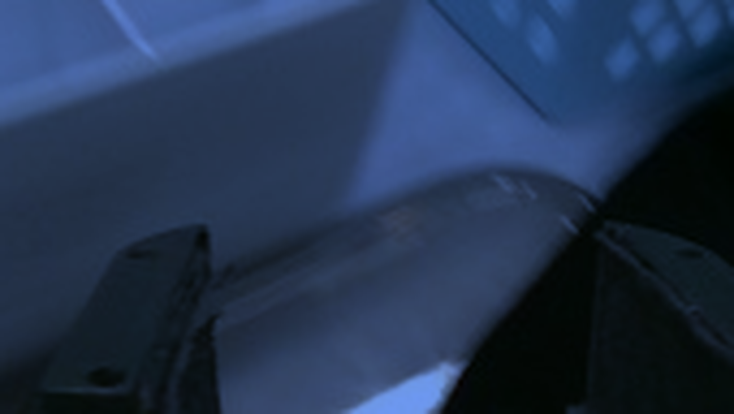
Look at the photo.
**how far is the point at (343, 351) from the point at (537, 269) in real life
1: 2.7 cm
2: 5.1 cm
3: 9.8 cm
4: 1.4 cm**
2: 5.1 cm

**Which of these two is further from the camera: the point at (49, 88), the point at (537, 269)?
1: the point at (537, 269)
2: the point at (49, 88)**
1: the point at (537, 269)

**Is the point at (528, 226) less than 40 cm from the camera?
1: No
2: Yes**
2: Yes

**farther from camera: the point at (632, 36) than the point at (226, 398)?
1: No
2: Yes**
2: Yes

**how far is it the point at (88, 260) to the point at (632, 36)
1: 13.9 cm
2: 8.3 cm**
1: 13.9 cm

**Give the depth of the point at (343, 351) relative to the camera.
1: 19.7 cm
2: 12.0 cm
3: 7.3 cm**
1: 19.7 cm

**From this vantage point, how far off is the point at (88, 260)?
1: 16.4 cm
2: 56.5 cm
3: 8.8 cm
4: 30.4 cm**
1: 16.4 cm

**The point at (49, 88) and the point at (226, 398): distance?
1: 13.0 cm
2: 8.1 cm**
2: 8.1 cm

